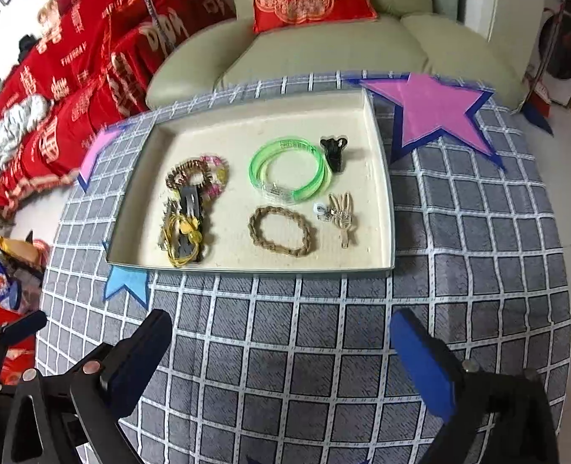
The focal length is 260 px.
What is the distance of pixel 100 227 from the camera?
31.3cm

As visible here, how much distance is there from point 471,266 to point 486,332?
64 millimetres

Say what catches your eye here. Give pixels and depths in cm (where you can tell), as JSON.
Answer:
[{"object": "pale green sofa", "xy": [329, 43], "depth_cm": 53.2}, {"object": "small pin", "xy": [341, 216], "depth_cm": 23.5}, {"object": "shallow cream tray", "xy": [244, 267]}, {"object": "green bangle", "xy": [287, 169]}, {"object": "braided brown bracelet", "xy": [282, 230]}]

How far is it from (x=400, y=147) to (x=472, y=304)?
0.587 feet

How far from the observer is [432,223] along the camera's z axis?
0.710ft

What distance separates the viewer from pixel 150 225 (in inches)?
11.16

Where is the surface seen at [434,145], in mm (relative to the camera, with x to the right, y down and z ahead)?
(171, -100, 250)

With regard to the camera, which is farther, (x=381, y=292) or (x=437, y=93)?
(x=437, y=93)

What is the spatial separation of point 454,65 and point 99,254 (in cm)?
75.3

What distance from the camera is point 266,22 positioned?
64.5cm

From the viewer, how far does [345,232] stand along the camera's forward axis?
0.740ft

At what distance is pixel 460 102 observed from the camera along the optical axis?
10.50 inches

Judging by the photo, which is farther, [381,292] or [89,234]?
[89,234]

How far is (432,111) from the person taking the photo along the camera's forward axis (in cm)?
26.8

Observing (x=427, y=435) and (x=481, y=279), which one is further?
(x=481, y=279)

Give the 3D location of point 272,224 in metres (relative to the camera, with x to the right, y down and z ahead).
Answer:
(-0.012, -0.008, 0.248)

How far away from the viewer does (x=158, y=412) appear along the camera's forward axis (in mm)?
196

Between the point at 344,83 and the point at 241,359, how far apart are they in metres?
0.362
